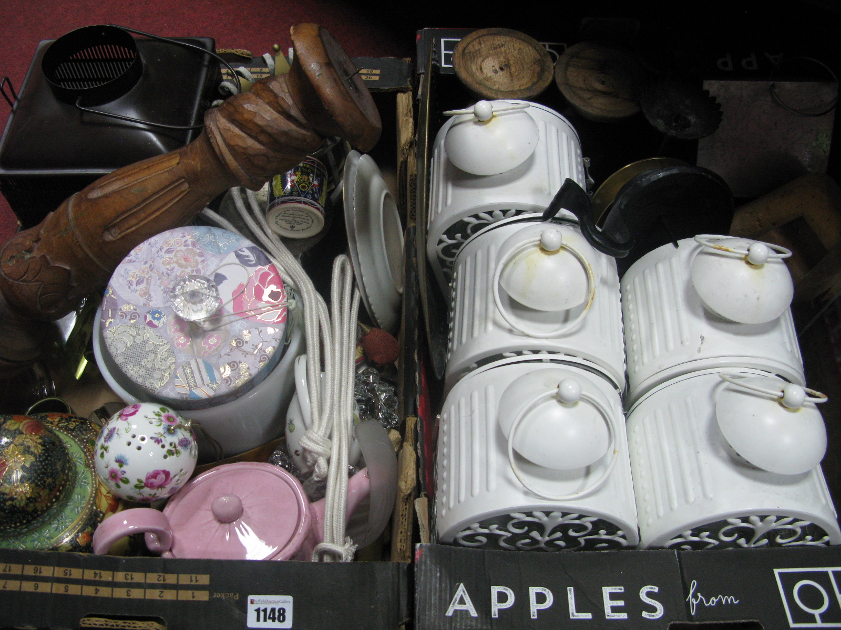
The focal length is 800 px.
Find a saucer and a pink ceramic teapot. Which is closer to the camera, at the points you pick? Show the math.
Saucer: at (374, 240), depth: about 73.3 cm
Pink ceramic teapot: at (232, 517), depth: about 60.3 cm
Depths: 60.3 < 73.3
Closer to the camera: pink ceramic teapot
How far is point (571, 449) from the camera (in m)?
0.50
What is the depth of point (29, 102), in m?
0.76
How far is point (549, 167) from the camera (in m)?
0.65
